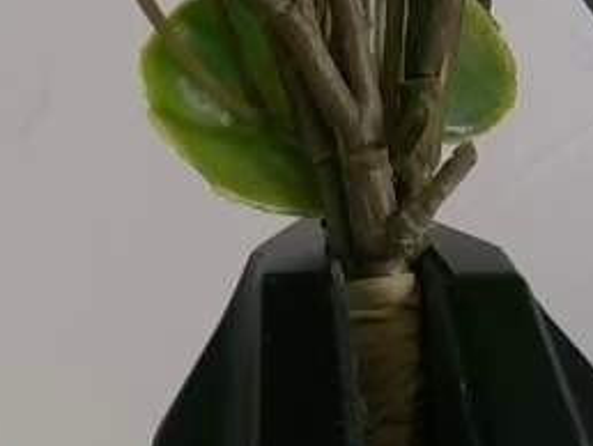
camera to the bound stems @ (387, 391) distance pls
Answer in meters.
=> Roughly 0.082 m.
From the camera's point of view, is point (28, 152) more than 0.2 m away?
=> Yes.
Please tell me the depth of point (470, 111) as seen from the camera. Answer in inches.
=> Roughly 3.8 in.
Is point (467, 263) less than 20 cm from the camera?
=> Yes.
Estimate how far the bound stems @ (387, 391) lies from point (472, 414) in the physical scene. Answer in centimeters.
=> Roughly 1.4 cm.
